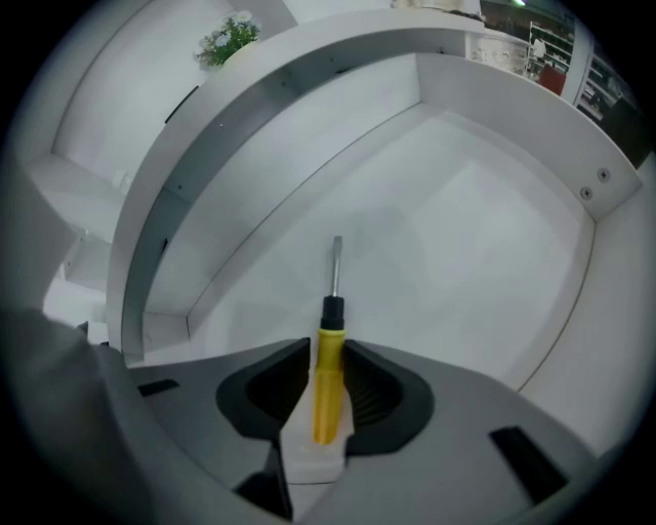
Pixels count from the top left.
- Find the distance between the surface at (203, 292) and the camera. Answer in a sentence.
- From the look of it, the surface at (203, 292) is 196 mm from the camera.
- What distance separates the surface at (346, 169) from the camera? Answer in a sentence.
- The surface at (346, 169) sits 155 mm from the camera.
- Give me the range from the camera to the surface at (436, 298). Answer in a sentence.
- The surface at (436, 298) has a depth from the camera of 95 mm.
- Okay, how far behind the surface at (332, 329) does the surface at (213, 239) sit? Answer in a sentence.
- From the camera, the surface at (213, 239) is more distant than the surface at (332, 329) by 56 mm.
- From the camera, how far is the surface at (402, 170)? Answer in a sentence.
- The z-distance from the camera to the surface at (402, 170) is 130 mm.
